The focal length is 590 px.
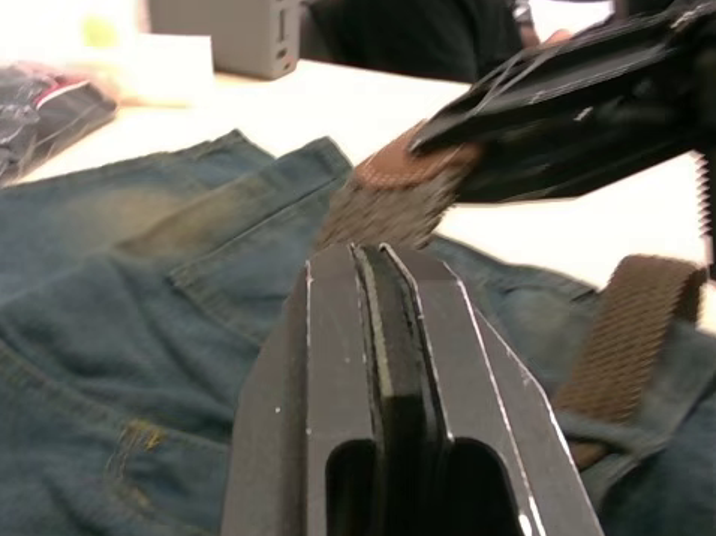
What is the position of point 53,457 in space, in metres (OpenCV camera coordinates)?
(-0.125, 0.078, 0.232)

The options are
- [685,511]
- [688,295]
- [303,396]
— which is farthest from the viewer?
[688,295]

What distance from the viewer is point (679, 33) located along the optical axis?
0.150m

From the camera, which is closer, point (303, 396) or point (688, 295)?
point (303, 396)

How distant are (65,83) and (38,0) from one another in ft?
0.424

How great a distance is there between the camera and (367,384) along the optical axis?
61mm

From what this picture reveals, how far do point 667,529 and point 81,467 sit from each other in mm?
226

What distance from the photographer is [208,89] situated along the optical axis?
651 millimetres

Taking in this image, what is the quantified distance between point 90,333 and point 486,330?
0.874 ft

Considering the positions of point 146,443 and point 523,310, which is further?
point 523,310

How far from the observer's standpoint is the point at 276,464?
5.6 cm

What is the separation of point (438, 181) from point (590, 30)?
63 mm

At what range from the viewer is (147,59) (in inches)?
23.84

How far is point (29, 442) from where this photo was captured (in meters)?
0.237

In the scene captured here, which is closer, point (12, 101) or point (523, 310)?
point (523, 310)

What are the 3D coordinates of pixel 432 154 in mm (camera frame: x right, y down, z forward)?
(19, -30, 156)

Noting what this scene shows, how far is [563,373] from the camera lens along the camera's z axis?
28.8cm

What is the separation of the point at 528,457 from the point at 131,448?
0.722ft

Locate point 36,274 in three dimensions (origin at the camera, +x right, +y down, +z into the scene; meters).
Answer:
(-0.189, 0.004, 0.330)

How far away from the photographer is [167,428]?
0.250 metres

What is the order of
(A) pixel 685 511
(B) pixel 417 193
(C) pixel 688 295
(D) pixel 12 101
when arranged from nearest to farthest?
(B) pixel 417 193, (A) pixel 685 511, (C) pixel 688 295, (D) pixel 12 101

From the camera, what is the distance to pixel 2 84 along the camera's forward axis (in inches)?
19.30
